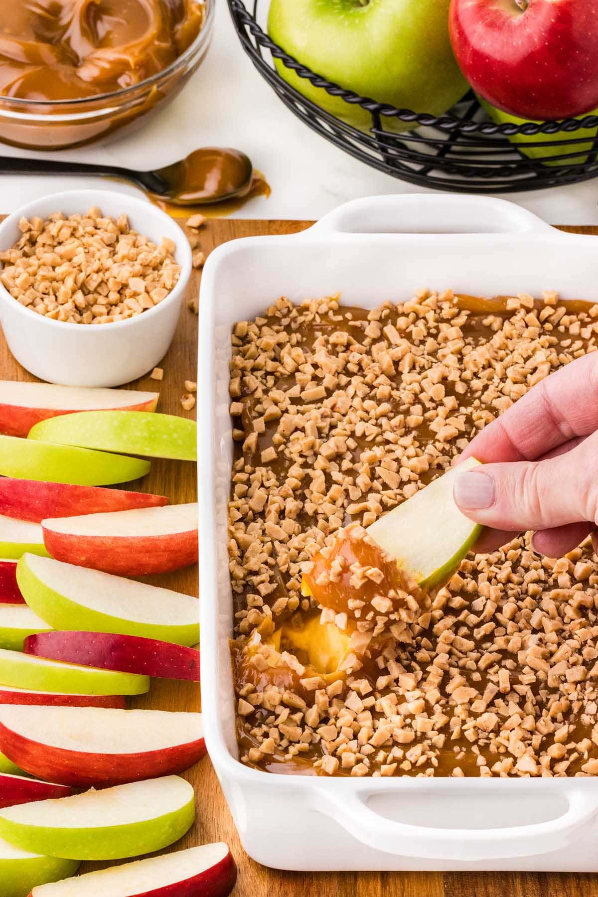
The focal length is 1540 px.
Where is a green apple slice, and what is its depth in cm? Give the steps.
Pixel: (106, 603)
Edges: (18, 581), (197, 624)
Apparent size = √((197 − 18)² + (624 − 581)²) = 184 px
Actual size ≈ 7.6 cm
Distance from the camera = focal length × actual size / apparent size = 1540 × 7.6 / 184 = 63.6 cm
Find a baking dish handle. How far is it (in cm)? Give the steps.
Pixel: (429, 216)
Edges: (306, 230), (549, 225)
Apparent size = √((549 − 306)² + (230 − 225)²) = 243 px
Actual size ≈ 10.8 cm
Distance from the camera = focal length × actual size / apparent size = 1540 × 10.8 / 243 = 68.4 cm
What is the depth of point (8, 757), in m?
0.600
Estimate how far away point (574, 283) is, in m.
0.692
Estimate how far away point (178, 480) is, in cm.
70.0
